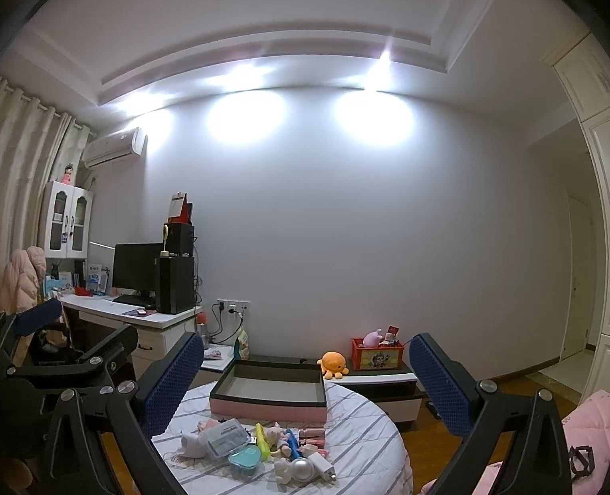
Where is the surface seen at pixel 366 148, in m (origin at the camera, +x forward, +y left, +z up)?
(1.733, -0.466, 0.763)

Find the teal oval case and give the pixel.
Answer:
(246, 456)

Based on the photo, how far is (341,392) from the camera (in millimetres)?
611

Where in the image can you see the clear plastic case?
(226, 434)

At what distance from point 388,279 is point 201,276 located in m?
1.350

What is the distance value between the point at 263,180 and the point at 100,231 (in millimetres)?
1719

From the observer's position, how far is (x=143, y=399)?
0.189 ft

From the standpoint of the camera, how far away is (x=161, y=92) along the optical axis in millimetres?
1623

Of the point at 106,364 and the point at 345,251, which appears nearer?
the point at 106,364

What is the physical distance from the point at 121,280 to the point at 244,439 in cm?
180.9

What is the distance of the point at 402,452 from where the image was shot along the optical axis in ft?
1.108

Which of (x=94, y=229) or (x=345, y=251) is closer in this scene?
(x=345, y=251)

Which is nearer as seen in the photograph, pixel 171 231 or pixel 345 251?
pixel 171 231

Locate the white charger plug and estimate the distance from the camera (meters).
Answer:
[323, 466], 0.286 meters

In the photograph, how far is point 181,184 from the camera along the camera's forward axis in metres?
1.772

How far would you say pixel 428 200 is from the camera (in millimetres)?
1686

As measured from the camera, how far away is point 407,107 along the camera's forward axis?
1756mm

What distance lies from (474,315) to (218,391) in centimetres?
193.1

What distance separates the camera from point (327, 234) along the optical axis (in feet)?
5.548

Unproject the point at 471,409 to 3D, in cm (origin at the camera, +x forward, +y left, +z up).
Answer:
(5.6, -5.8, -5.4)
